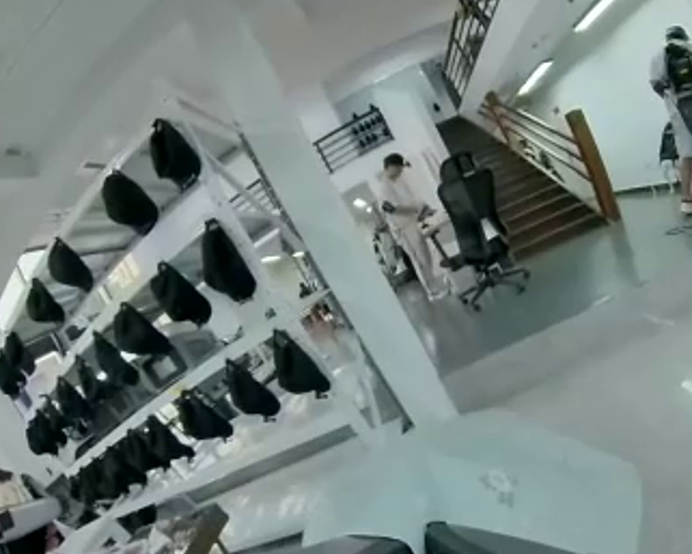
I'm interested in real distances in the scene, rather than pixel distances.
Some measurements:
Q: distance between the point at x=669, y=162 and the point at x=350, y=274?
Answer:
3.90m
the point at x=583, y=406 vs the point at x=669, y=162, which is further away
Answer:
The point at x=669, y=162
What's the range from the camera to the point at x=531, y=205?
Answer:
3.49m
